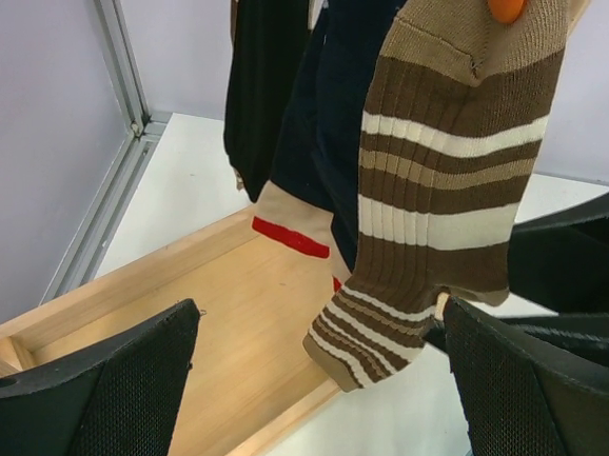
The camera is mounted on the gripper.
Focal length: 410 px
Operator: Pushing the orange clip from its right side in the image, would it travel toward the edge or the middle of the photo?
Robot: the middle
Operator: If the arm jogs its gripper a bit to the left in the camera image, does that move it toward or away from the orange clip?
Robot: away from
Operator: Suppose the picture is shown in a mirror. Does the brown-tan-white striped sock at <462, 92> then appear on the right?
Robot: no
